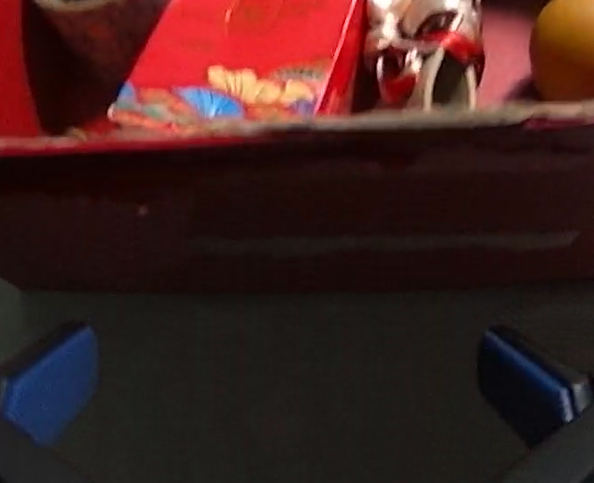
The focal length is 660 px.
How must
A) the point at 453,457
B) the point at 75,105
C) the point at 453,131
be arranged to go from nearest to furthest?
the point at 453,131, the point at 453,457, the point at 75,105

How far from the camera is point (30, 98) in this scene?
0.283 meters

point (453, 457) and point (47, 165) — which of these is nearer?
point (47, 165)

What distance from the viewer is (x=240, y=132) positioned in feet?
0.455

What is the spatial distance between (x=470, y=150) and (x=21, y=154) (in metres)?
0.106

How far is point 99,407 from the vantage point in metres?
0.253

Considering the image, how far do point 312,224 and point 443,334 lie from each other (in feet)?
0.283

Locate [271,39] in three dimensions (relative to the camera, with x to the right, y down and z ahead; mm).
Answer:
(-10, -79, 247)

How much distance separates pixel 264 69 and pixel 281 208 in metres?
0.092

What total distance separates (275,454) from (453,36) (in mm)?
169

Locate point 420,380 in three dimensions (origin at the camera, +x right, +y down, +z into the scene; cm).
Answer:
(4.5, 5.2, 23.6)

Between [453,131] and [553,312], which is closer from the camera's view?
[453,131]

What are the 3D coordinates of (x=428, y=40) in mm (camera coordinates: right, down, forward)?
(50, -75, 234)

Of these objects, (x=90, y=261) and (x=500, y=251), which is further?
(x=90, y=261)

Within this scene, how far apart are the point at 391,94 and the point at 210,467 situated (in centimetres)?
15.5

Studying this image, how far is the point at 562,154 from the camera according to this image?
0.456ft

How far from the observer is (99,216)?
0.185 m

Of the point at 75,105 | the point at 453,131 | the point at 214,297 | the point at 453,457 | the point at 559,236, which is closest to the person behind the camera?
the point at 453,131

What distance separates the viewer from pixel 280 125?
137 mm

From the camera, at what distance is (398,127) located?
0.434 ft

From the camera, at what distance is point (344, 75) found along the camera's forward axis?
0.810 feet

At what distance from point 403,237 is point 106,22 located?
162 millimetres

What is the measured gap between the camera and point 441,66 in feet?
0.764
